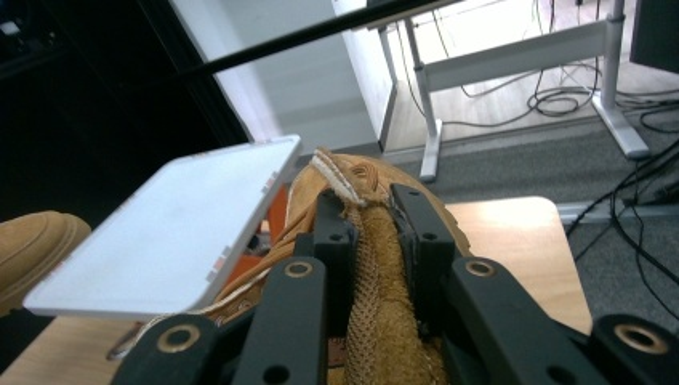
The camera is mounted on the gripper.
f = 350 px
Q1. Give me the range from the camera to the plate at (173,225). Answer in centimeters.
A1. 36.9 cm

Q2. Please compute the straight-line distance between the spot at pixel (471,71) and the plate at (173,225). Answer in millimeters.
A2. 1544 mm

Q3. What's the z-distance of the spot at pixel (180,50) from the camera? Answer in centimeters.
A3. 144.8 cm

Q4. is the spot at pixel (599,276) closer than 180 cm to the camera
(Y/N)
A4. Y

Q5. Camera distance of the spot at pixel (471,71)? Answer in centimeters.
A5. 157.0 cm

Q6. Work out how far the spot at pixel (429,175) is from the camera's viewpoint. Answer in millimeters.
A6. 1540 mm

